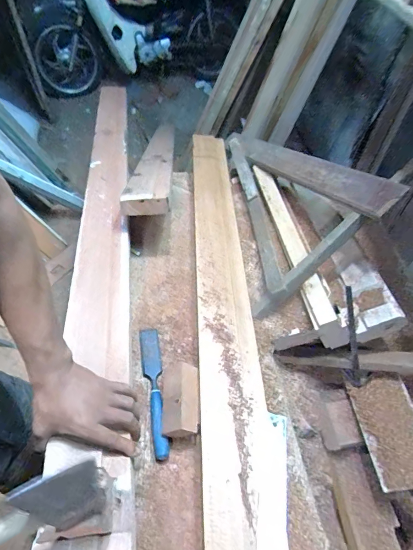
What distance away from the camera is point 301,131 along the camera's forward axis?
1.896 m

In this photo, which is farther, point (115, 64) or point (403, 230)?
point (115, 64)

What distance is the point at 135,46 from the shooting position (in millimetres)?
2247

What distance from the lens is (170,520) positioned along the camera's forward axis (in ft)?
1.587

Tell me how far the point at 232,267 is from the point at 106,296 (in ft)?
0.947

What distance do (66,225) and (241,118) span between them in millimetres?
1319

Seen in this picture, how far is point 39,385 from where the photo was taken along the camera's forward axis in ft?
1.384

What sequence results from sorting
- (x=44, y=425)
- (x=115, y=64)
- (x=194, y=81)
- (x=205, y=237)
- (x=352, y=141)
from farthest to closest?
1. (x=194, y=81)
2. (x=115, y=64)
3. (x=352, y=141)
4. (x=205, y=237)
5. (x=44, y=425)

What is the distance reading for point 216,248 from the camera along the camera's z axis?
80.2cm

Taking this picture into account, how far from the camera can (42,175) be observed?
5.530 feet

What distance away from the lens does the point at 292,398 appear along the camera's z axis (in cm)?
72.1

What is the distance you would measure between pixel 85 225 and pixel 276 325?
49.4cm

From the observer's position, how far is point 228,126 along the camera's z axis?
2293 mm

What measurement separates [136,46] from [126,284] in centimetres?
229.2

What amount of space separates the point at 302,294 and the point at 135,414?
0.416 meters

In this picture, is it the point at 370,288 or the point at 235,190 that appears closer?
the point at 370,288

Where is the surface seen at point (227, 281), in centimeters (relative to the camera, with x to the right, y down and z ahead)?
(4.5, 1.4, 72.6)

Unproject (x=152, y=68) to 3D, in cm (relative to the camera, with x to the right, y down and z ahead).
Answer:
(-39.0, -147.5, 231.5)

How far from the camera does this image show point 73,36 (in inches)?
88.26

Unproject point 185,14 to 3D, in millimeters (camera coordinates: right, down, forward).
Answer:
(-143, -1765, 2200)

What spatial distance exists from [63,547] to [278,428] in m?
0.332

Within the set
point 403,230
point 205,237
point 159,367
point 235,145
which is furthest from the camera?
point 235,145

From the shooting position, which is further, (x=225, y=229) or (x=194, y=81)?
(x=194, y=81)
